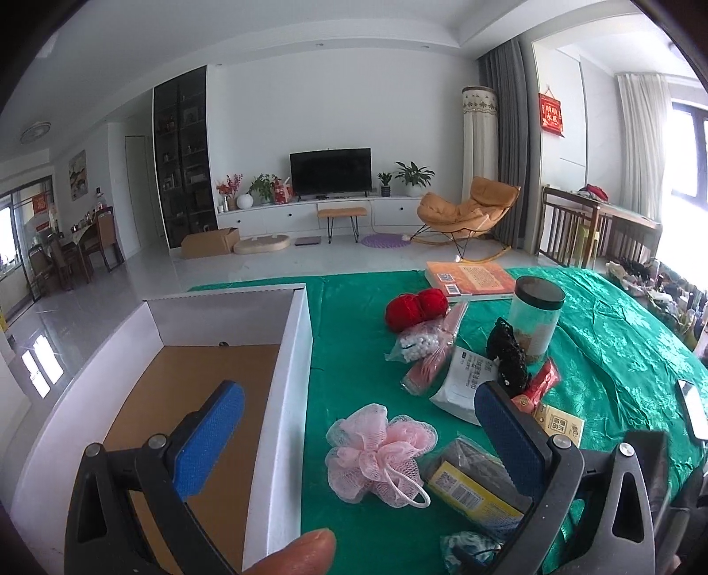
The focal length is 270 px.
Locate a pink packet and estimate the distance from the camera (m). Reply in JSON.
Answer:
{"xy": [436, 361], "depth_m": 0.334}

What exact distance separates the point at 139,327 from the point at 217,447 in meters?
0.43

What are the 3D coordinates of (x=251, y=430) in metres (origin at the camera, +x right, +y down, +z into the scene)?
(-0.129, 0.153, 0.287)

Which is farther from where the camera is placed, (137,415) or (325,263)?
(325,263)

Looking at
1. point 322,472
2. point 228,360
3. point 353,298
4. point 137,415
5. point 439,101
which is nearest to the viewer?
point 322,472

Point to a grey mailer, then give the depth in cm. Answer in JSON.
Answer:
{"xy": [466, 382], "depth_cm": 32.1}

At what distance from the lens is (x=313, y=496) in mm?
217

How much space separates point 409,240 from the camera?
2539 mm

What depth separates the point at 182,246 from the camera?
2.54 m

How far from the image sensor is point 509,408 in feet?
0.27

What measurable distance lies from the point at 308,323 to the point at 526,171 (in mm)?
2649

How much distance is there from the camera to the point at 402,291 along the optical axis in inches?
23.11

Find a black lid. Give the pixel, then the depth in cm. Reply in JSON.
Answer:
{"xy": [540, 293], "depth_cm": 32.3}

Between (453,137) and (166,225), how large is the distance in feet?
11.66

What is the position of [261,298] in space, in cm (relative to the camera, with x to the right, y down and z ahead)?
(-14.4, -0.9, 39.1)

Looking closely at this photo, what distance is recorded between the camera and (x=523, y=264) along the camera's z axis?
79.40 inches

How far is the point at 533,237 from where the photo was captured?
2161 mm

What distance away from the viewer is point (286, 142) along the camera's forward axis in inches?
98.70

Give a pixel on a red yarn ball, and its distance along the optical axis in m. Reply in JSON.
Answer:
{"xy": [416, 307], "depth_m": 0.443}

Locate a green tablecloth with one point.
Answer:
[610,345]

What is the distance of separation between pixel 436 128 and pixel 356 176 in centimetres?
104.4

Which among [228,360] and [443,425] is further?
[228,360]

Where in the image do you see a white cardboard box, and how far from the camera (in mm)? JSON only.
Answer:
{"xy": [290, 376], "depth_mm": 249}
